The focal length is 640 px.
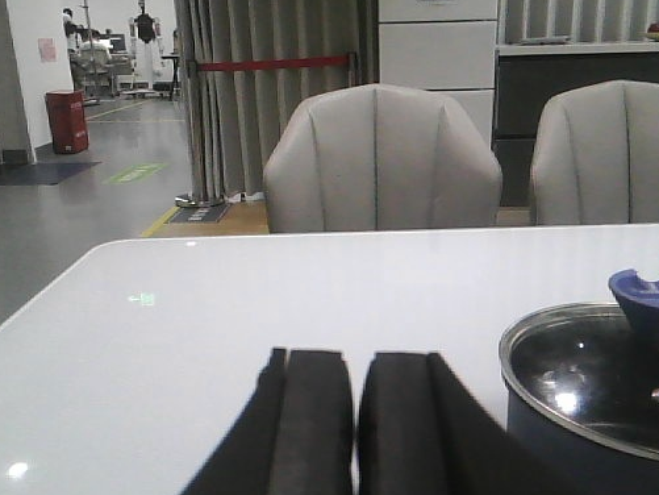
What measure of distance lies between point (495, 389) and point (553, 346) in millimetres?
128

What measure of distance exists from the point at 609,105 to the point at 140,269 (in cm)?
101.1

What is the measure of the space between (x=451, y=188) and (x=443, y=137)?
0.108 metres

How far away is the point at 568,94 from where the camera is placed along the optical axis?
4.376 feet

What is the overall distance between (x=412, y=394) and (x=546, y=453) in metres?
0.255

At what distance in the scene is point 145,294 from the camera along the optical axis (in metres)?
0.727

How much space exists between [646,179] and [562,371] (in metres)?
1.104

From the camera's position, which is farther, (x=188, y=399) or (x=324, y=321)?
(x=324, y=321)

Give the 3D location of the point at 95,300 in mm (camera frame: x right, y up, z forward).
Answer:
(-251, -57, 712)

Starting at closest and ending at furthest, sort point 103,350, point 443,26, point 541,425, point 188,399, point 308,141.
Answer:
1. point 541,425
2. point 188,399
3. point 103,350
4. point 308,141
5. point 443,26

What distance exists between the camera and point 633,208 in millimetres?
1321

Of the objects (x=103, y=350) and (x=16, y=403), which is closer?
(x=16, y=403)

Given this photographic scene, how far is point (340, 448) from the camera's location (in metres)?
0.089

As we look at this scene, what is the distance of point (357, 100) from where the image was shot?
4.457 ft

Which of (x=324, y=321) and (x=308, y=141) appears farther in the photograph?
(x=308, y=141)

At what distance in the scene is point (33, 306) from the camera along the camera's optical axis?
707 millimetres

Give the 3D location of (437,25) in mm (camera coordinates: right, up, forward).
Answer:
(493, 1012, 2921)

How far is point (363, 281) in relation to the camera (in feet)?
2.418

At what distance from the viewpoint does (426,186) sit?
133.6 centimetres

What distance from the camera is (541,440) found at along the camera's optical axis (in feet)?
1.061

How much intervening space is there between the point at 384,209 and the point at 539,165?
333mm

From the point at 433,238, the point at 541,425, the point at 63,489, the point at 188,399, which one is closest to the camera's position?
the point at 541,425

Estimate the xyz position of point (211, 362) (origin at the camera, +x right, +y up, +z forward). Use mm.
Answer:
(-103, -100, 572)
